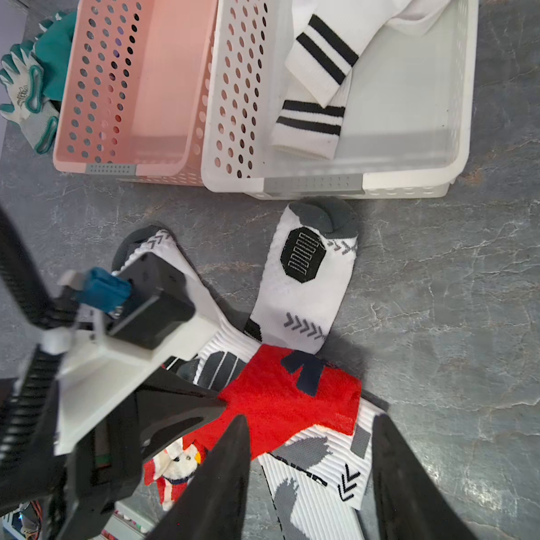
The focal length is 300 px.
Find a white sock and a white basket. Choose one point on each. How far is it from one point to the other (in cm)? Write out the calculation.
White sock: at (312, 248), depth ≈ 29.9 cm
White basket: at (406, 132), depth ≈ 28.0 cm
Gap in the image plane ≈ 13.1 cm
Depth gap = 29.9 - 28.0 = 1.9 cm
Total distance = sqrt(gap in the image plane^2 + depth gap^2) = sqrt(13.1^2 + 1.9^2) = 13.2 cm
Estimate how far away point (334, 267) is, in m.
0.288
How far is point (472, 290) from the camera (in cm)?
25.2
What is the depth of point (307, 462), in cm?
28.9
